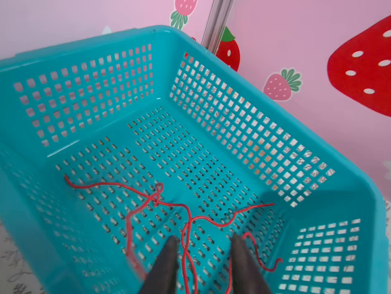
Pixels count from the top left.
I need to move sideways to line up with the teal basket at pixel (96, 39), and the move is 12 cm to the left.
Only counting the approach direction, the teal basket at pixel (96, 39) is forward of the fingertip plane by 20 cm.
